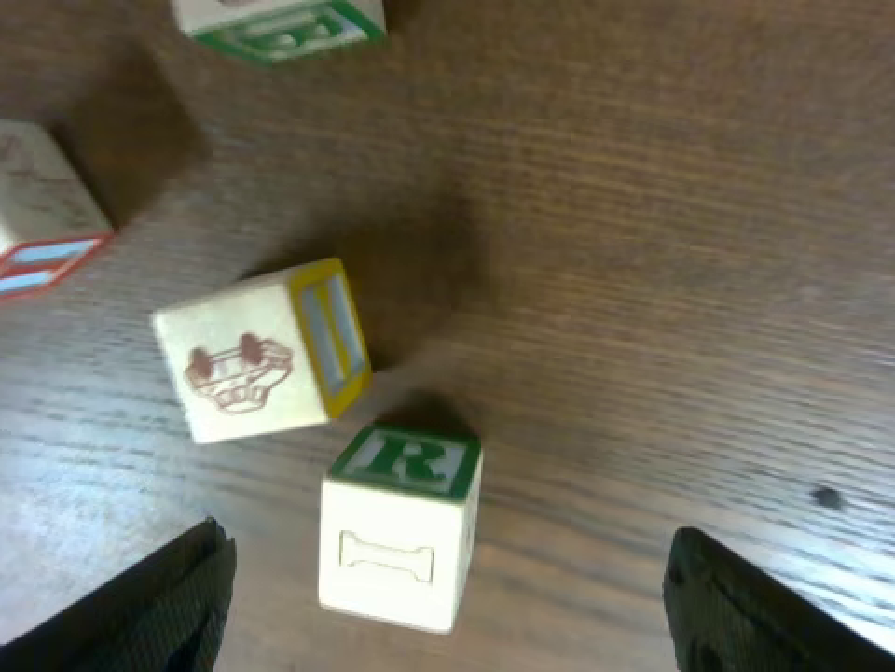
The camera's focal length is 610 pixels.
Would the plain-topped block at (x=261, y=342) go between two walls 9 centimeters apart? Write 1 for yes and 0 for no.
1
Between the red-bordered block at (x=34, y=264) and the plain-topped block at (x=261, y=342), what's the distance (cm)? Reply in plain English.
The Euclidean distance from the red-bordered block at (x=34, y=264) to the plain-topped block at (x=261, y=342) measures 6.4 centimeters.
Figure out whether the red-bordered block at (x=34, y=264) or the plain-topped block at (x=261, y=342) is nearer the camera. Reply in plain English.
Comparing how far the plain-topped block at (x=261, y=342) and the red-bordered block at (x=34, y=264) are from the camera, the nearer is the plain-topped block.
